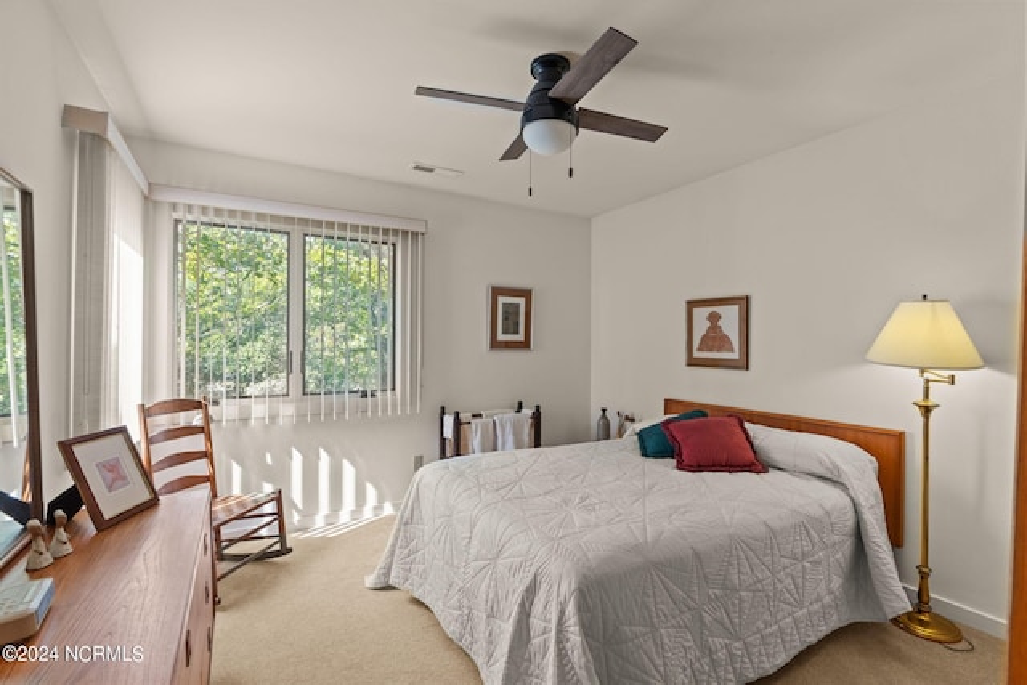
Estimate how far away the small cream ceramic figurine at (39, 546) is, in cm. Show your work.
Edge pixels: (36, 519), (34, 572)
Physical size: about 12.9 cm
Apparent size = sqrt((36 - 34)^2 + (572 - 519)^2) = 53 px
Focal length: about 480 px
Depth = focal length * physical size / apparent size = 480 * 12.9 / 53 = 116.8 cm
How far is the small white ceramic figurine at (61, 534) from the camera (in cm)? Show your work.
Edge pixels: (56, 510), (65, 556)
Physical size: about 12.3 cm
Apparent size = sqrt((65 - 56)^2 + (556 - 510)^2) = 47 px
Depth = focal length * physical size / apparent size = 480 * 12.3 / 47 = 125.6 cm
